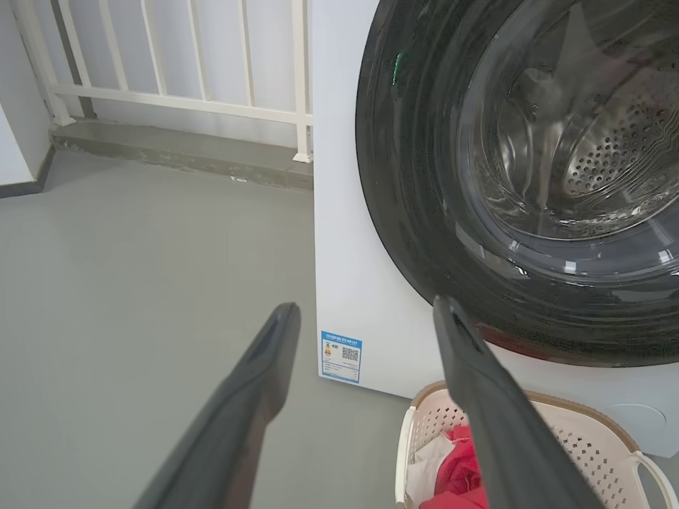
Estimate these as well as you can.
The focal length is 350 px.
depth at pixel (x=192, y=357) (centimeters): 63.6
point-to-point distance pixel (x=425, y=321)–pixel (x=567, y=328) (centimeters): 16.5
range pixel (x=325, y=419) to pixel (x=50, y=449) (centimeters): 37.9
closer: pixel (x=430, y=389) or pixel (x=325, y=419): pixel (x=430, y=389)
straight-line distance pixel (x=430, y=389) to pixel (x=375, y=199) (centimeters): 25.5
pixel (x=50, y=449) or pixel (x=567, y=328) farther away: pixel (x=50, y=449)
